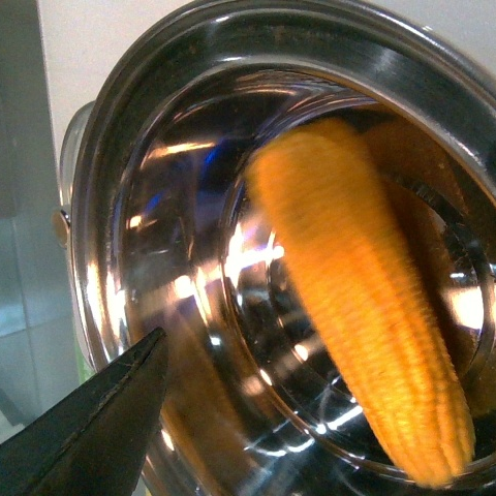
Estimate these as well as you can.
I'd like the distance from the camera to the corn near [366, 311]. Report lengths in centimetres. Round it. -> 15
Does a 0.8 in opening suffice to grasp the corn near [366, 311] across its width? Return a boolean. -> false
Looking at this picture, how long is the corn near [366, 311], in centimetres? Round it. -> 15
